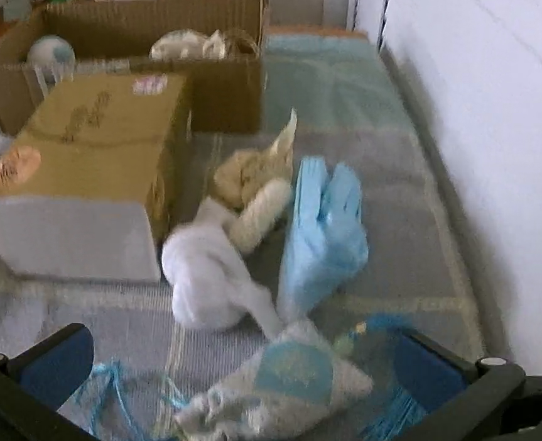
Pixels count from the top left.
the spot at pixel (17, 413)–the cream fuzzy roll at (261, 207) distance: 0.17 metres
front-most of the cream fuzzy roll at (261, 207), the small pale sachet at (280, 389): the small pale sachet
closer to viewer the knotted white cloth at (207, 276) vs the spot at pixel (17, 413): the spot at pixel (17, 413)
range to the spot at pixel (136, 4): 0.39 metres
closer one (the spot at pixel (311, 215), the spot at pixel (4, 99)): the spot at pixel (311, 215)
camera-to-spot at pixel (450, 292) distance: 0.24 metres
